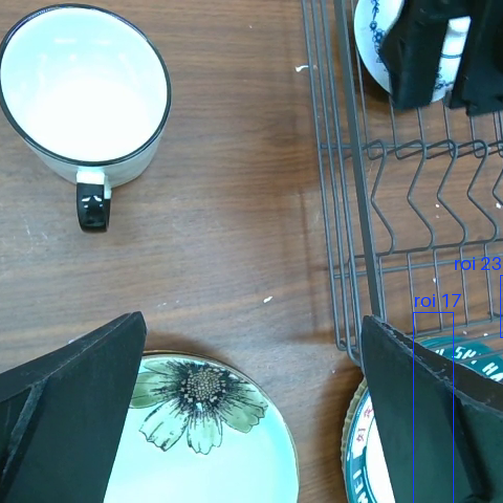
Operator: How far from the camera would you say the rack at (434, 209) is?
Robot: Approx. 40.4 centimetres
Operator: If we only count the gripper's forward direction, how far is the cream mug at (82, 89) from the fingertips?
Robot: Approx. 14.0 centimetres
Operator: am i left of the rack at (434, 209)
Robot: Yep
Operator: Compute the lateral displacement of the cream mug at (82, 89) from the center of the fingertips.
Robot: 9.8 centimetres to the left
